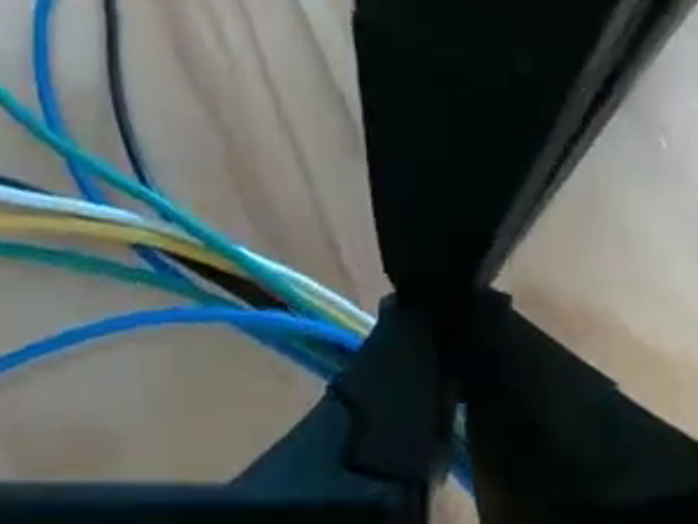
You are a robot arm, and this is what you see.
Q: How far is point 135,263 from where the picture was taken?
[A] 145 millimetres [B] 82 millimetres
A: A
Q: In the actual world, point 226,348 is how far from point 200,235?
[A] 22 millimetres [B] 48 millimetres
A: A
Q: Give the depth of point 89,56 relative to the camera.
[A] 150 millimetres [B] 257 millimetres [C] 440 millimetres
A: A
